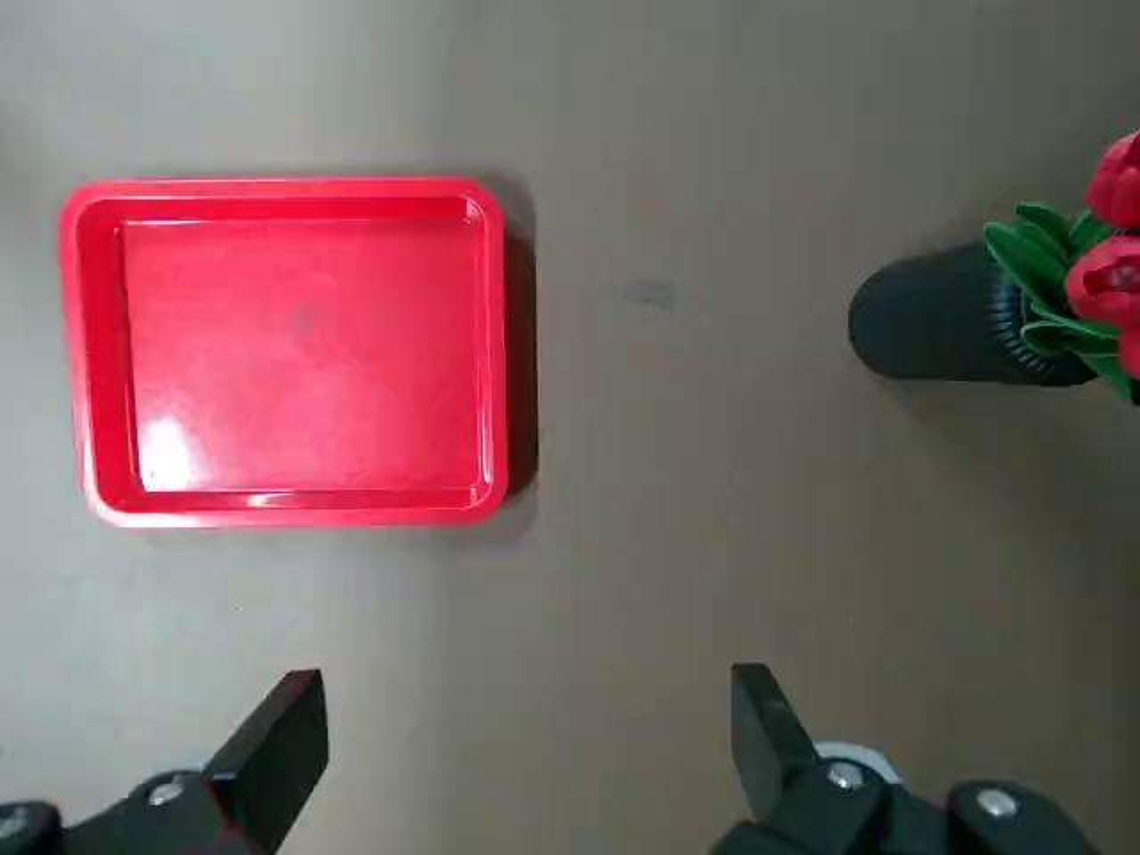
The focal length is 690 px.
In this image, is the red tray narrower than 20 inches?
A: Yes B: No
A
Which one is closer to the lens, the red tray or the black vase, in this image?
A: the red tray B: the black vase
B
